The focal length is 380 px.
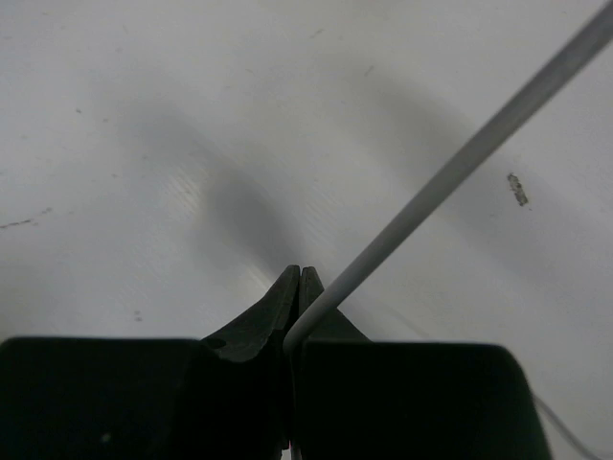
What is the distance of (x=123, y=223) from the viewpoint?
30.6 cm

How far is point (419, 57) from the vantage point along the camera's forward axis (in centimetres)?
36.3

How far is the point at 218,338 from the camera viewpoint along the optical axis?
79 mm

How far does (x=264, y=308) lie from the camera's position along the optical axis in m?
0.100

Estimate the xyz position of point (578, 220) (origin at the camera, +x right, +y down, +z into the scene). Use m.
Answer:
(0.235, -0.006, 0.331)

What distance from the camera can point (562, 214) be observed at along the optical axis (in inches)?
13.06

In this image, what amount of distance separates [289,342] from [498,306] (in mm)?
281

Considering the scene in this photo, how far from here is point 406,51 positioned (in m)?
0.364

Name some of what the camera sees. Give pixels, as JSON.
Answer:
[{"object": "cable", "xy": [450, 172]}]

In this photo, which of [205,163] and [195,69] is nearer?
[205,163]

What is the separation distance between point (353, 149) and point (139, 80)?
20.4 cm

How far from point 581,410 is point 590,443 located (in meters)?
0.023

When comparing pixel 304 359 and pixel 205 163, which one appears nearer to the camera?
pixel 304 359

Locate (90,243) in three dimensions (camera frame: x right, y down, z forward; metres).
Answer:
(-0.181, 0.013, 0.300)

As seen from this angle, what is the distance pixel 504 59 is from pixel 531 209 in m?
0.154

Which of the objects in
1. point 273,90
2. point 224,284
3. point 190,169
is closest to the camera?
point 224,284

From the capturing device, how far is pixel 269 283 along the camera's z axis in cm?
30.1

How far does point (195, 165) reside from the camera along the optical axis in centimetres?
32.2
